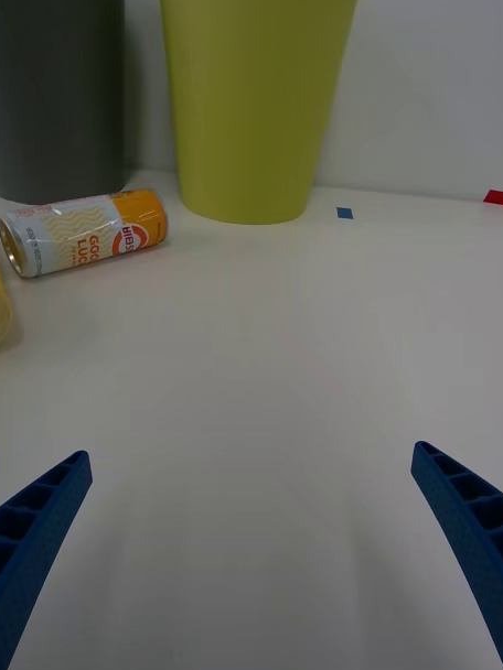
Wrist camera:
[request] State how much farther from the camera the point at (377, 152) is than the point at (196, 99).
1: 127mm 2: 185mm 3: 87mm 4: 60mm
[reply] 2: 185mm
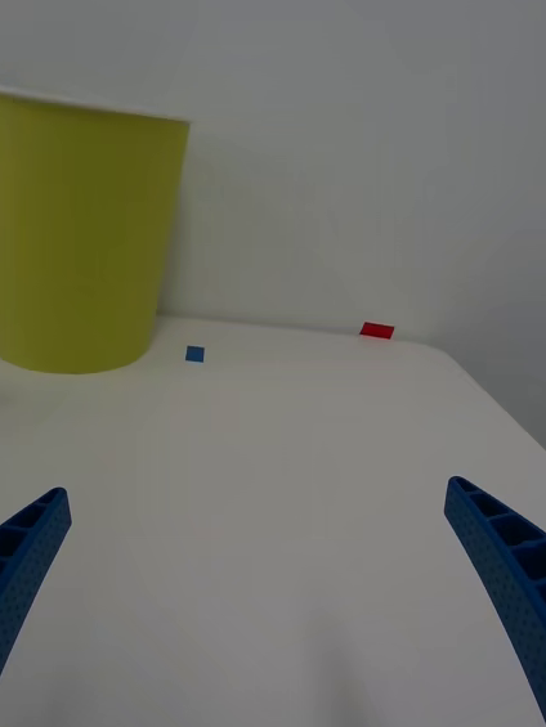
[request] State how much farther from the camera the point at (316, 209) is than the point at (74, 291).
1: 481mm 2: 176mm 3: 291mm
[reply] 2: 176mm
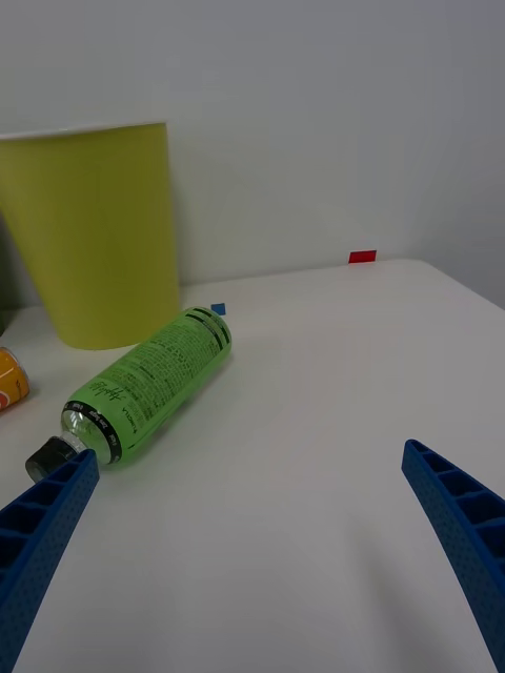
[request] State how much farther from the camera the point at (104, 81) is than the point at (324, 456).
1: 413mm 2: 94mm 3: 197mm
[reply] 3: 197mm
